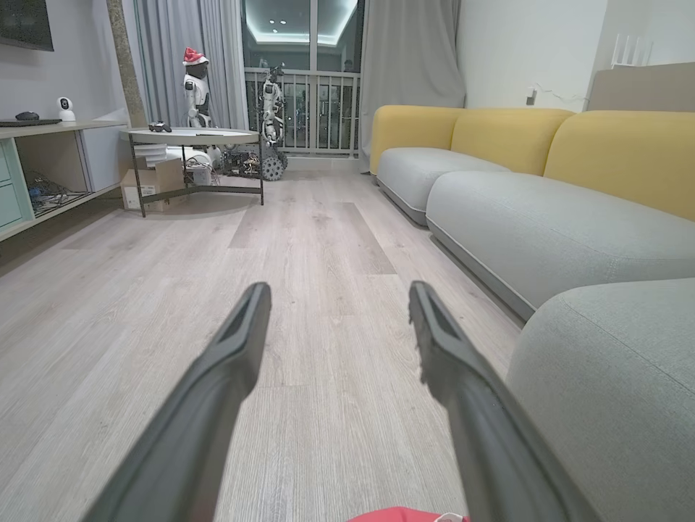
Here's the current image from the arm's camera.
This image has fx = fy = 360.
1. Do you have the round side table in sight?
yes
2. Which one's nearer, pixel (616, 33) or pixel (260, 56)?
Pixel (616, 33) is the nearer one.
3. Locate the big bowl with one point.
I don't see a big bowl.
